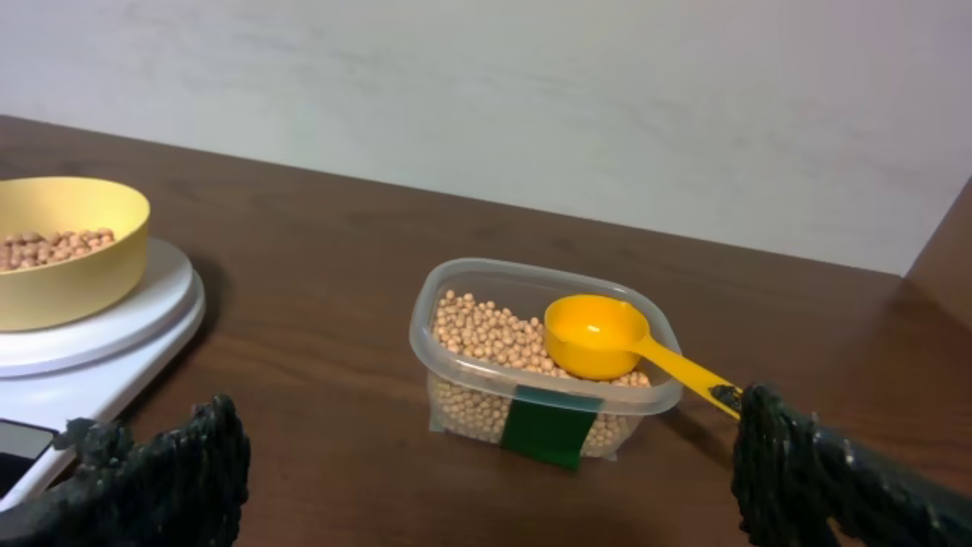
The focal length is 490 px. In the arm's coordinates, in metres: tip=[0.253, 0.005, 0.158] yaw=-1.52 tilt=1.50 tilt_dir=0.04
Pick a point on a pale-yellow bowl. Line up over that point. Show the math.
Pale-yellow bowl: pixel (55, 294)
Going straight down, the gripper lands: below the picture
Gap right in the picture ~ -0.211 m
Gap up in the picture ~ 0.146 m
Picture right, in the arm's axes = (cos(yaw), sin(yaw)) = (cos(-1.52), sin(-1.52)) = (0.051, -0.999)
Picture up, in the arm's axes = (-sin(yaw), cos(yaw)) = (0.999, 0.051)
Move = gap right * picture right + gap up * picture up = -0.211 * (0.051, -0.999) + 0.146 * (0.999, 0.051) = (0.135, 0.218) m
Target = tip + move = (0.253, 0.005) + (0.135, 0.218) = (0.388, 0.223) m
Distance to move = sqrt(0.135**2 + 0.218**2) = 0.256 m
Already lined up (within 0.02 m)? 0.256 >= 0.02, so no
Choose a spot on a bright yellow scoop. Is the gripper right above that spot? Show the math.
Bright yellow scoop: pixel (599, 348)
Going straight down, the gripper lands: below the picture
Gap right in the picture ~ 0.080 m
Gap up in the picture ~ 0.163 m
Picture right, in the arm's axes = (cos(yaw), sin(yaw)) = (cos(-1.52), sin(-1.52)) = (0.051, -0.999)
Picture up, in the arm's axes = (-sin(yaw), cos(yaw)) = (0.999, 0.051)
Move = gap right * picture right + gap up * picture up = 0.080 * (0.051, -0.999) + 0.163 * (0.999, 0.051) = (0.167, -0.072) m
Target = tip + move = (0.253, 0.005) + (0.167, -0.072) = (0.420, -0.067) m
Distance to move = sqrt(0.167**2 + (-0.072)**2) = 0.182 m
Lined up (within 0.02 m)? 0.182 >= 0.02, so no
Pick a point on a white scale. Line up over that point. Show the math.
White scale: pixel (79, 366)
Going straight down, the gripper lands: below the picture
Gap right in the picture ~ -0.208 m
Gap up in the picture ~ 0.144 m
Picture right, in the arm's axes = (cos(yaw), sin(yaw)) = (cos(-1.52), sin(-1.52)) = (0.051, -0.999)
Picture up, in the arm's axes = (-sin(yaw), cos(yaw)) = (0.999, 0.051)
Move = gap right * picture right + gap up * picture up = -0.208 * (0.051, -0.999) + 0.144 * (0.999, 0.051) = (0.133, 0.215) m
Target = tip + move = (0.253, 0.005) + (0.133, 0.215) = (0.386, 0.220) m
Distance to move = sqrt(0.133**2 + 0.215**2) = 0.253 m
Already lined up (within 0.02 m)? 0.253 >= 0.02, so no
